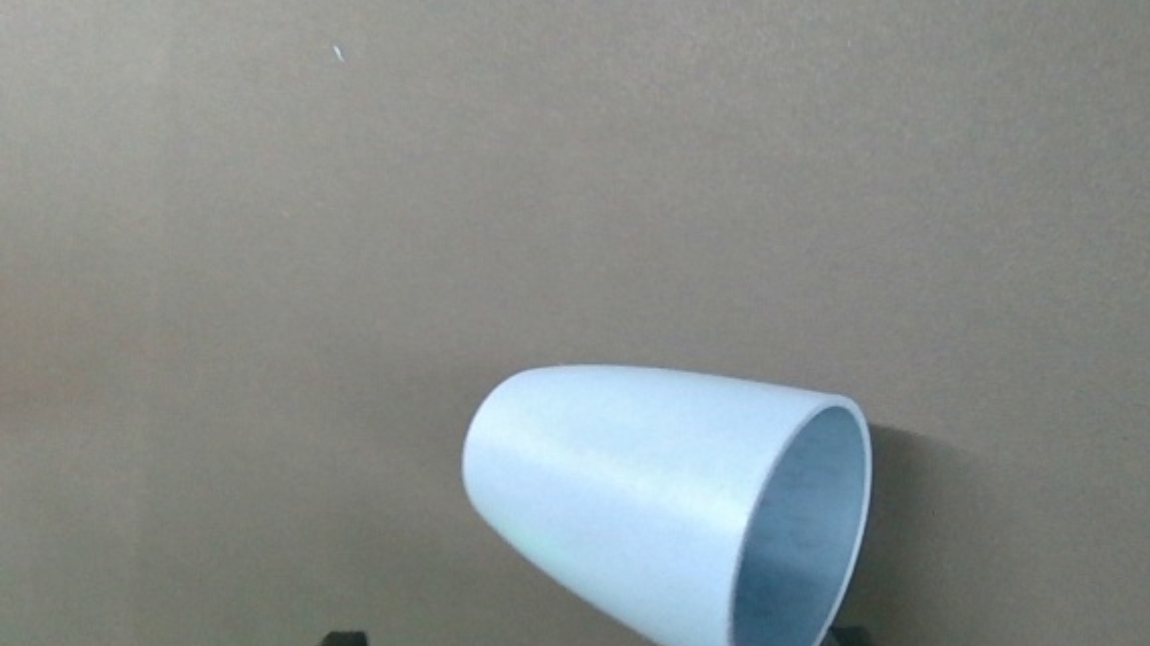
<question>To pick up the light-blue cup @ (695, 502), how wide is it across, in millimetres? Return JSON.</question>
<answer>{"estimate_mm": 66}</answer>
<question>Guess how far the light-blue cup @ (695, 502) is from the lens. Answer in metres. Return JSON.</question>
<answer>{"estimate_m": 0.171}</answer>
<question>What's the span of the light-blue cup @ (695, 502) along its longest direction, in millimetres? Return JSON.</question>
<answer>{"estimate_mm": 112}</answer>
